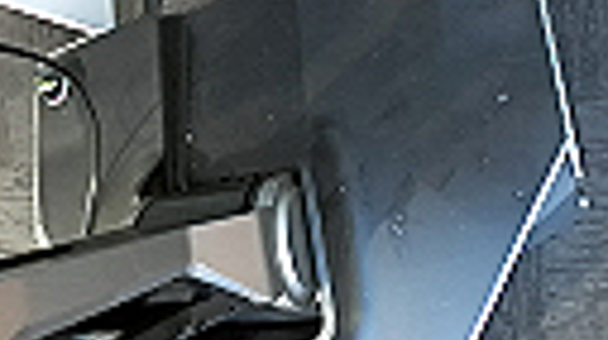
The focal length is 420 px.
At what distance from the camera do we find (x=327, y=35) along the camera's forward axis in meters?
0.443

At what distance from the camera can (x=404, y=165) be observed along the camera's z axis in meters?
0.401

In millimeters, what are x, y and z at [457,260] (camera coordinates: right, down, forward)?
(139, 82, 377)

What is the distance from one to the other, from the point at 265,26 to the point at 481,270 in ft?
1.207

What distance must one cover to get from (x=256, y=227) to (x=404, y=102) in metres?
0.191

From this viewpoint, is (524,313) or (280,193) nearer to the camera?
(280,193)

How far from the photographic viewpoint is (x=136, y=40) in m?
0.544

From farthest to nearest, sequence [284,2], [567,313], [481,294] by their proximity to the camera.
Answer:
[567,313]
[284,2]
[481,294]

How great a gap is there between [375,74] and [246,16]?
0.210m

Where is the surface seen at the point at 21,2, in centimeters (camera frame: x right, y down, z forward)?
(-42.8, -25.4, 63.0)

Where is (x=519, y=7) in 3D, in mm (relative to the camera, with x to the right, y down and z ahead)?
(193, -146, 373)

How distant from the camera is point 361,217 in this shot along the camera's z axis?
41.3 centimetres

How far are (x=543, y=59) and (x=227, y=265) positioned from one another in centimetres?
31.8

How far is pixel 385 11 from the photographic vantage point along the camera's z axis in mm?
421

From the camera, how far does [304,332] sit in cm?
43.1

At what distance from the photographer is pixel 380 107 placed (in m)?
0.415

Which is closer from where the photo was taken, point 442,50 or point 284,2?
point 442,50

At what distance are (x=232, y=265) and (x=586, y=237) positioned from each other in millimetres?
544

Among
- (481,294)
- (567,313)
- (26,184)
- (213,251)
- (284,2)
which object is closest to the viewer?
(213,251)

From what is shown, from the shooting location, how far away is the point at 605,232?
1.932ft

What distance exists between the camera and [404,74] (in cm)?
40.9

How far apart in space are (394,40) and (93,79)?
1.328 ft

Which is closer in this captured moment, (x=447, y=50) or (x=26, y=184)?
(x=447, y=50)
